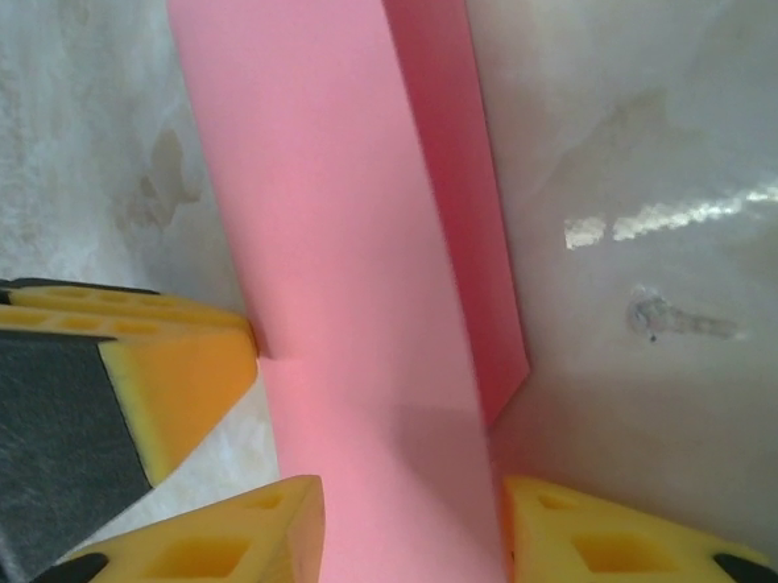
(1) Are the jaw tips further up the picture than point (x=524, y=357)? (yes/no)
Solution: No.
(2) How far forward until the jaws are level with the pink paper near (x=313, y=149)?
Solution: 4.5 centimetres.
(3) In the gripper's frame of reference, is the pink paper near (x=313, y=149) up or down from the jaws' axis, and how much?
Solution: 5.4 centimetres up.
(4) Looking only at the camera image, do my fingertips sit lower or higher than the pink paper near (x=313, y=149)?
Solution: Lower.
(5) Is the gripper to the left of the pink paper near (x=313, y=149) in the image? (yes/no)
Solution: No.
